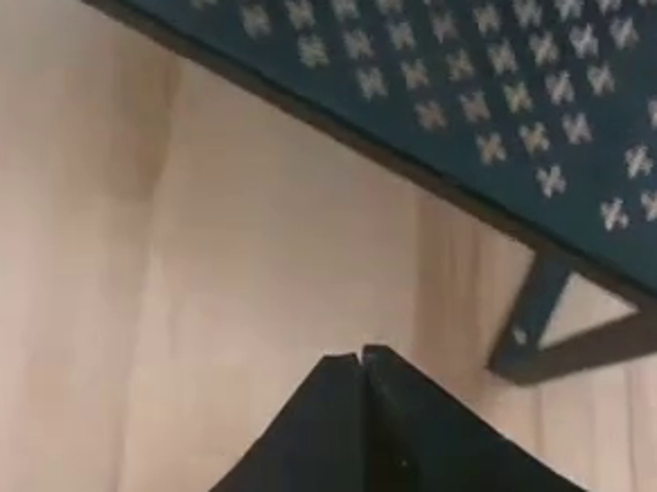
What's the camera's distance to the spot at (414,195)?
about 31.9 centimetres

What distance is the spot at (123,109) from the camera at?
about 31.5 centimetres

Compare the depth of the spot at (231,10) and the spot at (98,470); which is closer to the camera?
the spot at (231,10)

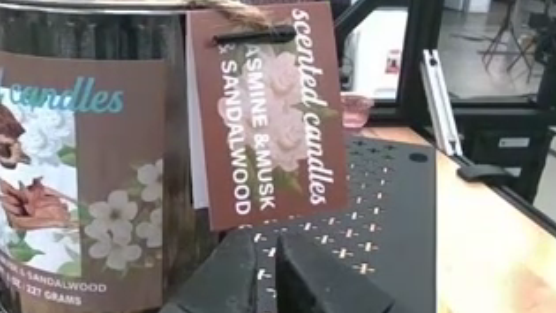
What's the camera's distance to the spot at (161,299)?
about 15.0 centimetres

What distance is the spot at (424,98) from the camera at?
about 84.7 centimetres

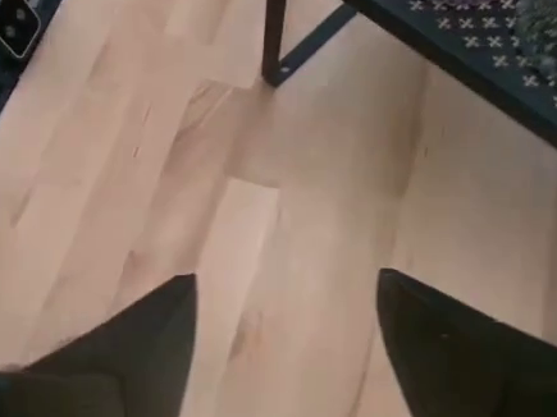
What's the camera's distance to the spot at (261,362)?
about 28.2 centimetres

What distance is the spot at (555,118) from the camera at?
about 19.3 centimetres

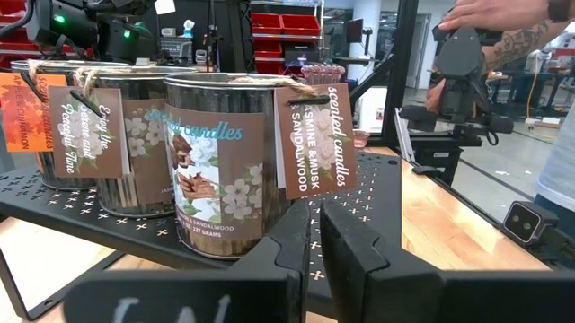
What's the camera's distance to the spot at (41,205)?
about 20.2 centimetres

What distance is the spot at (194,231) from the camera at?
about 15.4 centimetres

